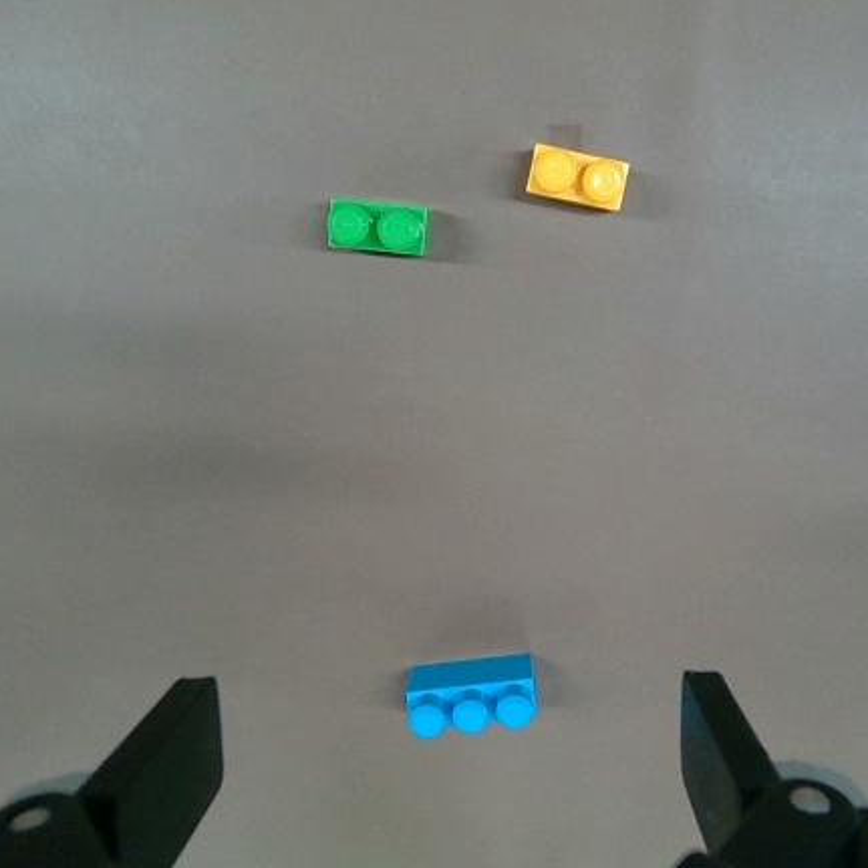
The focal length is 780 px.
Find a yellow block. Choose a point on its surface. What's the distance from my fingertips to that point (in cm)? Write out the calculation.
Where the fingertips would meet: at (454, 688), depth ≈ 16.4 cm
Yellow block: at (562, 174), depth ≈ 49.8 cm
Forward = object depth - fingertip depth = 49.8 - 16.4 = 33.4 cm
Right of the fingertips ≈ 4.8 cm
Down from the fingertips ≈ -20.2 cm
Distance = sqrt(forward^2 + right^2 + down^2) = sqrt(33.4^2 + 4.8^2 + (-20.2)^2) = 39.3 cm
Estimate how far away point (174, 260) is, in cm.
54.7
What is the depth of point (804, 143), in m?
0.533
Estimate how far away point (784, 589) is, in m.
0.595
